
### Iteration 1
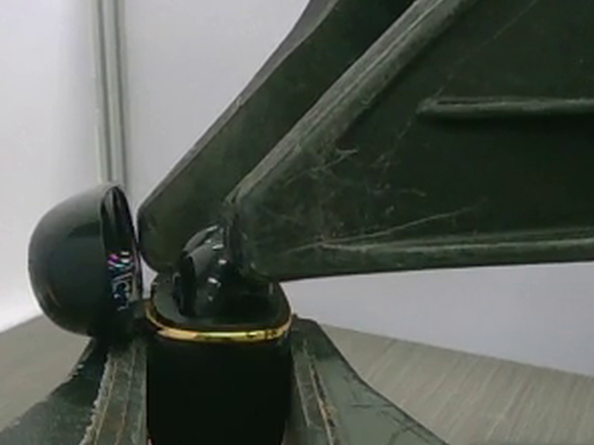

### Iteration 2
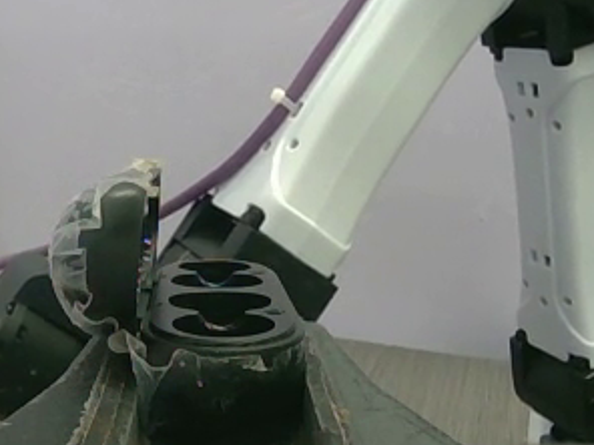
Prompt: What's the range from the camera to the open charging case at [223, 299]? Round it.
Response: ~0.13 m

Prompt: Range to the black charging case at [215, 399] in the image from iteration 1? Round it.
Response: ~0.11 m

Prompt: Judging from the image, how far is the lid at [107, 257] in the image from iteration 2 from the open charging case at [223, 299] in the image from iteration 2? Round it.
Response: ~0.02 m

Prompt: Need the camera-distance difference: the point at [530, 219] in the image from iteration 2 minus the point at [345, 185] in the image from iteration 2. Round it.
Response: ~0.11 m

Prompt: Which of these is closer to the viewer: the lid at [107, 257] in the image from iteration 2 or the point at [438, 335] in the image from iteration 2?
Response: the lid at [107, 257] in the image from iteration 2

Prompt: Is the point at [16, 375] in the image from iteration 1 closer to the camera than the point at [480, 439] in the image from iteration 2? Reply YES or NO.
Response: NO

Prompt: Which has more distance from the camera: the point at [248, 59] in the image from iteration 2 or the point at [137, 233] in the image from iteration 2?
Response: the point at [248, 59] in the image from iteration 2

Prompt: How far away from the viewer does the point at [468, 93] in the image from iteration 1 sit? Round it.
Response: ~0.12 m

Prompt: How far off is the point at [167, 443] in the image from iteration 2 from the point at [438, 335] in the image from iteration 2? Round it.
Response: ~0.79 m

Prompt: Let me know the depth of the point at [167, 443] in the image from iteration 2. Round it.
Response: ~0.11 m

